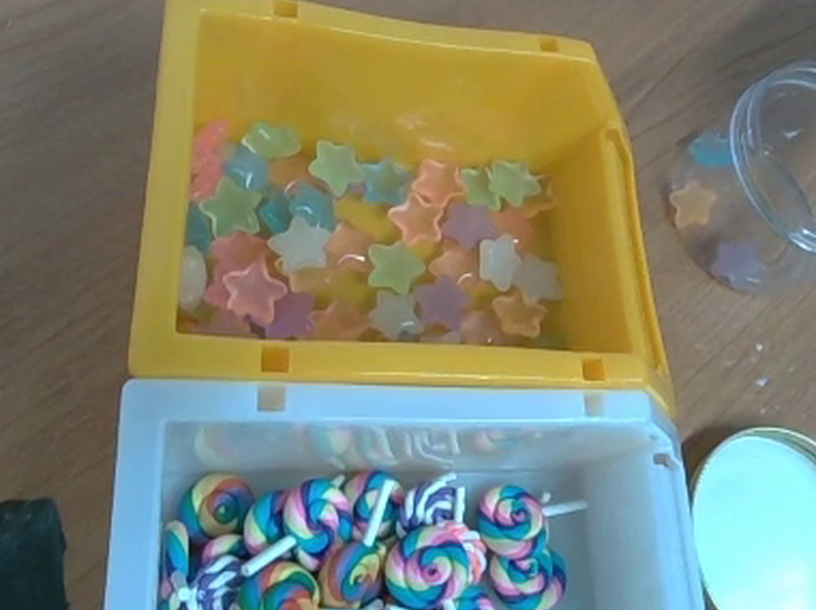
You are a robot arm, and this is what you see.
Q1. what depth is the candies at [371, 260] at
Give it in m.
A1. 0.308 m.

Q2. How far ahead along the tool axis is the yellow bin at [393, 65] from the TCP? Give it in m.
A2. 0.205 m.

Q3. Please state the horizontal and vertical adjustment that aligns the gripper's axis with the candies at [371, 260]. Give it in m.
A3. Left: 0.029 m, down: 0.060 m.

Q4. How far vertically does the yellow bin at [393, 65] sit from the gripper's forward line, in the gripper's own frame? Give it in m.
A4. Up: 0.011 m.

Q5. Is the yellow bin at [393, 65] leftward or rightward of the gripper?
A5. Left.

